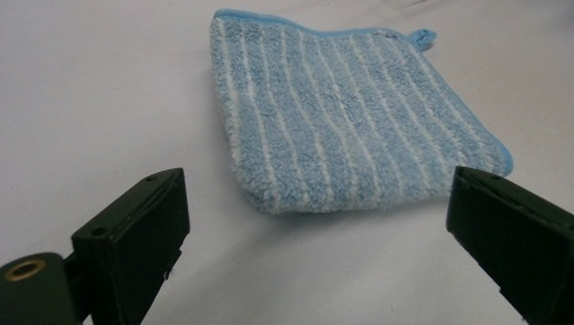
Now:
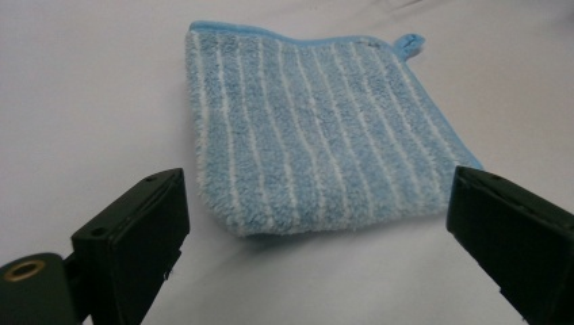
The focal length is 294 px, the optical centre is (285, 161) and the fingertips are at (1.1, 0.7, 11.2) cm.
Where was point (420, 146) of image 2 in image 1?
[444, 129]
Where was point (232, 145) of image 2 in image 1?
[262, 126]
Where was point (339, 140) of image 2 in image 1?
[364, 123]
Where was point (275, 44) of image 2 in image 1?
[297, 33]
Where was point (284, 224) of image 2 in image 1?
[319, 200]
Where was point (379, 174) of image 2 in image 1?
[406, 154]
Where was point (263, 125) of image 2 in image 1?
[290, 108]
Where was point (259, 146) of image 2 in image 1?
[288, 127]
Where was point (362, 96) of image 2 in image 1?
[383, 84]
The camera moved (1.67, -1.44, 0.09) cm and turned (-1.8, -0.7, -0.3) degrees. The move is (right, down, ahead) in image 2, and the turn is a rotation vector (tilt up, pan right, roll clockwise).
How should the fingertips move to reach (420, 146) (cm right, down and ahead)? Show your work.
Same point in image 1: (444, 129)
Lens distortion: small
Corrected for the turn = (444, 129) rotated by (1.8, 0.7, 0.3) degrees = (449, 120)
Disparity in x = 449 - 420 = 29 px
Pixels from centre = 449 - 285 = 164 px
Depth = (focal length · move right - pixels from centre · move ahead) / disparity = (294 · 1.67 - 164 · 0.09) / 29 = (490.98 - 14.76) / 29 = 476.22 / 29 = 16.4 cm
Right of the camera = (x - centre x) · depth / focal length = (420 - 285) · 16.4 / 294 = 7.5 cm
Down from the camera = (y - centre y) · depth / focal length = (146 - 161) · 16.4 / 294 = -0.8 cm
Offset = (right, down, depth) - fingertips = (7.5, -0.8, 16.4) - (1.1, 0.7, 11.2) = (6.4, -1.5, 5.2) cm
Would closing now pinch that exact spot? no
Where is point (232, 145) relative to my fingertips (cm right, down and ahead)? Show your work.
Same point in image 1: (262, 126)
Lens distortion: small
Corrected for the turn = (262, 126) rotated by (1.8, 0.7, 0.3) degrees = (266, 117)
Disparity in x = 266 - 232 = 34 px
Pixels from centre = 266 - 285 = -19 px
Depth = (focal length · move right - pixels from centre · move ahead) / disparity = (294 · 1.67 - (-19) · 0.09) / 34 = (490.98 - (-1.71)) / 34 = 492.69 / 34 = 14.5 cm
Right of the camera = (x - centre x) · depth / focal length = (232 - 285) · 14.5 / 294 = -2.6 cm
Down from the camera = (y - centre y) · depth / focal length = (145 - 161) · 14.5 / 294 = -0.8 cm
Offset = (right, down, depth) - fingertips = (-2.6, -0.8, 14.5) - (1.1, 0.7, 11.2) = (-3.7, -1.5, 3.3) cm
Would closing now pinch that exact spot? no
